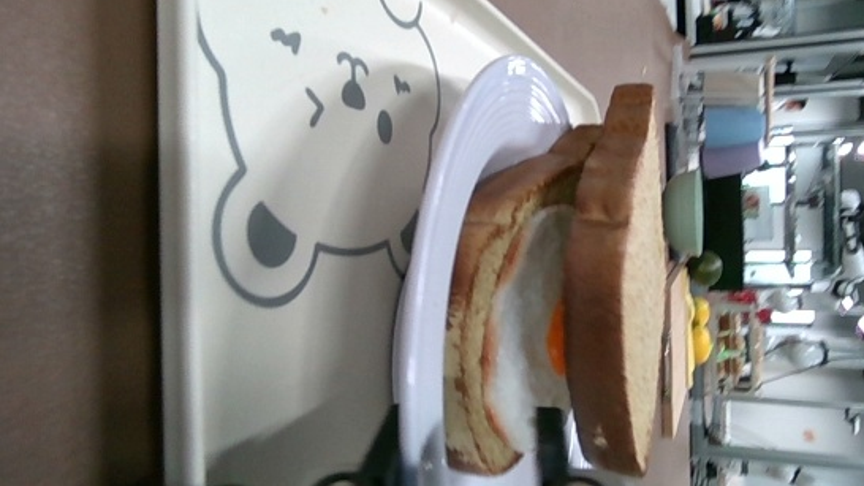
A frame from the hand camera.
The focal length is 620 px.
Determine how far the end effector tips are from the plate at pixel (500, 119). Use mm. No need to be exact. Spell it out.
one hundred ten millimetres
